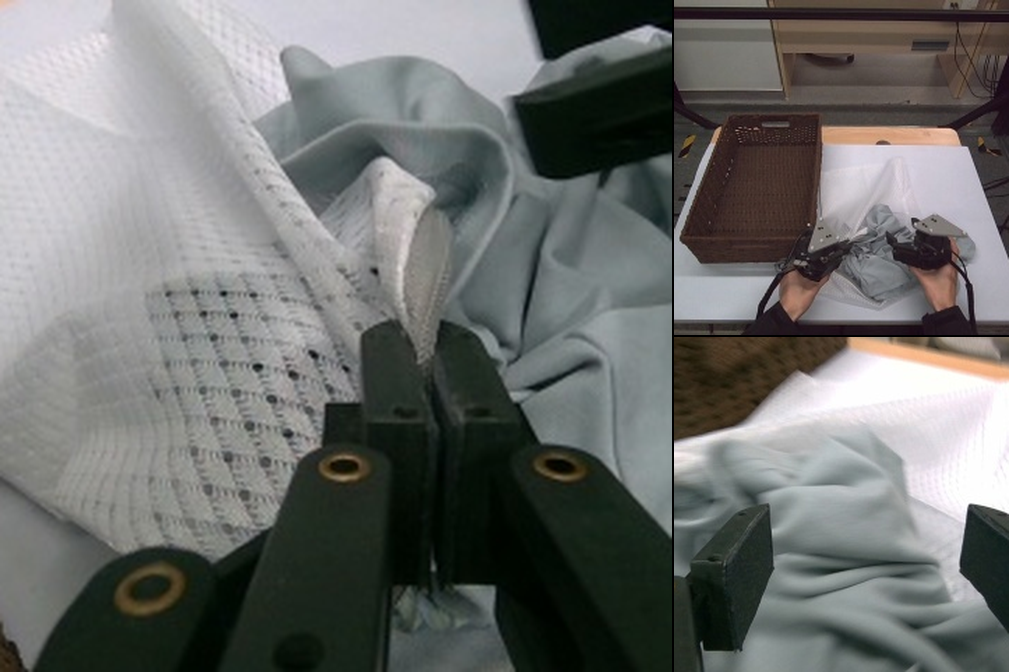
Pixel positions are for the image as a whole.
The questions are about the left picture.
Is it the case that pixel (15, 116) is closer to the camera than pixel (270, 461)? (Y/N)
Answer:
N.
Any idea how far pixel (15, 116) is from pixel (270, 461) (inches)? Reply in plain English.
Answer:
The direct distance between pixel (15, 116) and pixel (270, 461) works out to 10.0 inches.
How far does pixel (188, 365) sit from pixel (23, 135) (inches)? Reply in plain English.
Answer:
The distance separating pixel (23, 135) and pixel (188, 365) is roughly 7.9 inches.
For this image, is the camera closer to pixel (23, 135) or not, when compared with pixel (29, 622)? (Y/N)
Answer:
N.
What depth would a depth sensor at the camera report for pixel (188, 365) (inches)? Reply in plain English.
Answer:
The z-distance from the camera to pixel (188, 365) is 5.7 inches.
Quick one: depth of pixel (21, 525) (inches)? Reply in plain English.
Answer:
The depth at pixel (21, 525) is 6.8 inches.
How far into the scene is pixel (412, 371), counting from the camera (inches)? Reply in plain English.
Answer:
Along the camera's viewing axis, pixel (412, 371) is 3.6 inches out.
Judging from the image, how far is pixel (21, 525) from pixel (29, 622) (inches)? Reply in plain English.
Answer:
The 3D distance between pixel (21, 525) and pixel (29, 622) comes to 1.1 inches.
